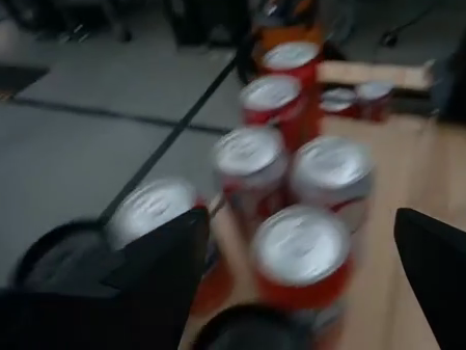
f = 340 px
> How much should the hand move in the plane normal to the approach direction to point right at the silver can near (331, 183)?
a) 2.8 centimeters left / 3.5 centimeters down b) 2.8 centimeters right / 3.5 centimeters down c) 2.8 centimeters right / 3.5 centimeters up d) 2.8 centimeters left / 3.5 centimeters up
b
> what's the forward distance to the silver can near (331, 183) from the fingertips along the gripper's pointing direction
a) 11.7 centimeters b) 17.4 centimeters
a
